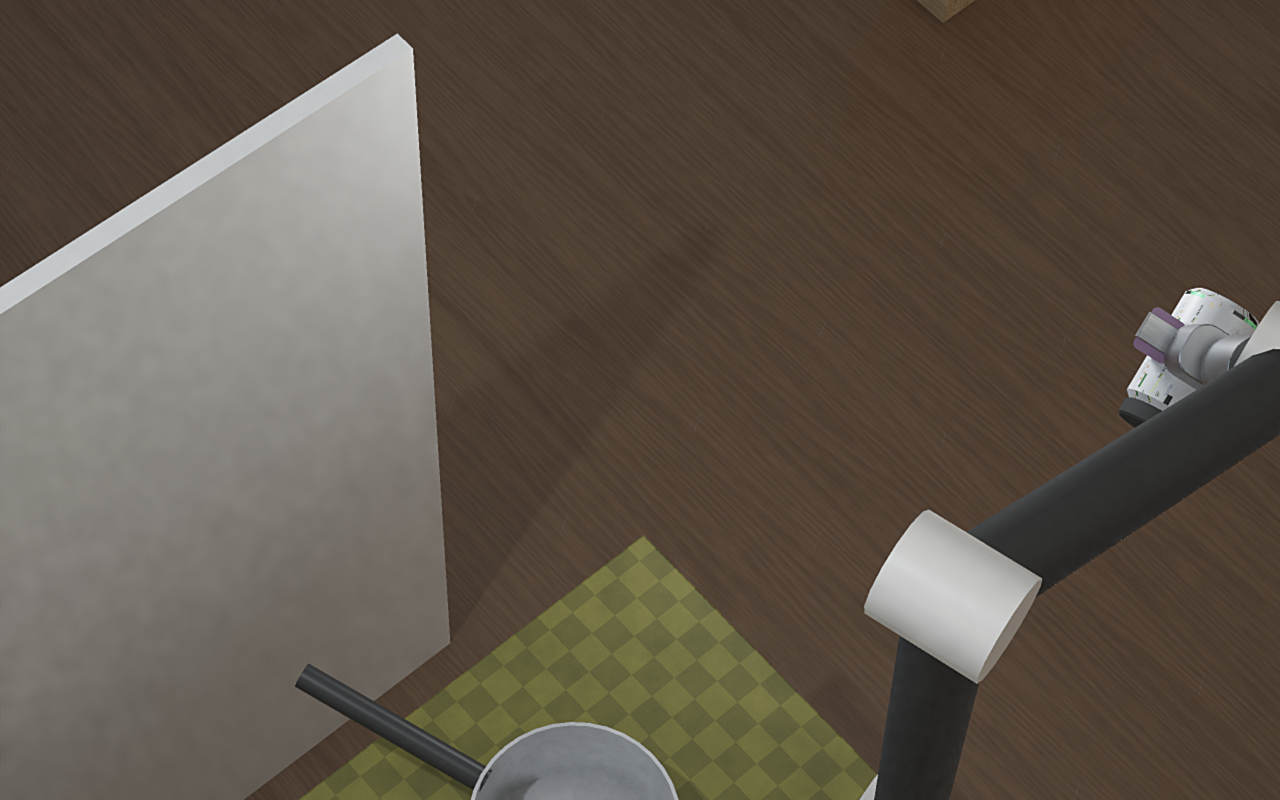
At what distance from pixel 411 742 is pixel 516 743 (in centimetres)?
8.5

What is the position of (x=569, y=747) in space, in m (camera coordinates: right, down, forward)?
(-0.058, 0.287, 2.093)

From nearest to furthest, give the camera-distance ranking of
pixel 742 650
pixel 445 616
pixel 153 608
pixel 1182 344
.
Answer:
1. pixel 1182 344
2. pixel 742 650
3. pixel 153 608
4. pixel 445 616

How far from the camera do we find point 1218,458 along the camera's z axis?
1.636 m

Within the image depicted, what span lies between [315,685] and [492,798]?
7.02 inches

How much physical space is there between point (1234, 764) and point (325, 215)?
4.600 feet

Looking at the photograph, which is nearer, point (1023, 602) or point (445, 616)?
point (1023, 602)

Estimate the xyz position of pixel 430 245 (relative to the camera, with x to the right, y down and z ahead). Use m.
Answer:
(-0.274, -0.202, 3.308)

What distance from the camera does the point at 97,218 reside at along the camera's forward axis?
3.310 metres

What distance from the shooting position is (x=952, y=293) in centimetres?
330.0

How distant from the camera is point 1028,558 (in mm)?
1494

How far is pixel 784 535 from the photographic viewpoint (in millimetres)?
3107

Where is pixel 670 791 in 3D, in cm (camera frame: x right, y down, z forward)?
(2.5, 31.5, 203.6)

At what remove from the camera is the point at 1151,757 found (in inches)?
117.08

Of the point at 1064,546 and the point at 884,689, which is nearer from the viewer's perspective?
the point at 1064,546

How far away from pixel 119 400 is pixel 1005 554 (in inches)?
35.78

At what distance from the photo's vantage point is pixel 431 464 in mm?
2631

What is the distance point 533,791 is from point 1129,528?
72.1 cm

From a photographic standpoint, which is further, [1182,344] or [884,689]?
[884,689]

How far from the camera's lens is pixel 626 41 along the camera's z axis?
3.494 metres

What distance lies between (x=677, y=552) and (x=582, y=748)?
39.59 inches

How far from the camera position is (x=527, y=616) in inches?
119.60

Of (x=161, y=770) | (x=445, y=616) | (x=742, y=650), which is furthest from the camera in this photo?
(x=445, y=616)
